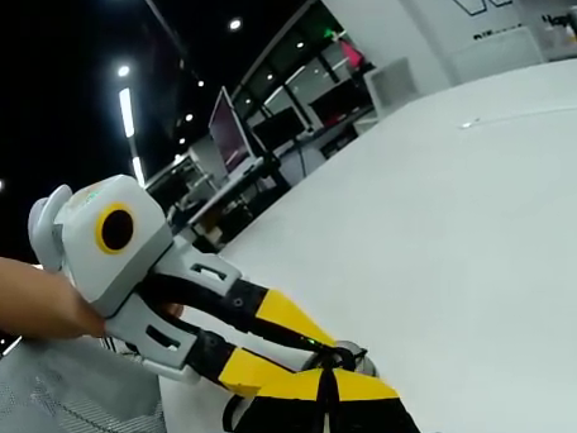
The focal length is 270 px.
deeper of the spot at 305,308 and the spot at 257,98 ... the spot at 257,98
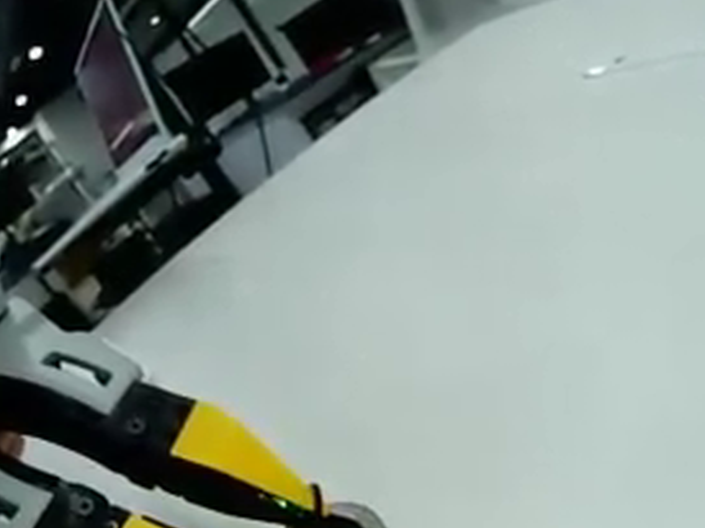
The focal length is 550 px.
deeper of the spot at 9,459 and the spot at 595,73 ... the spot at 595,73
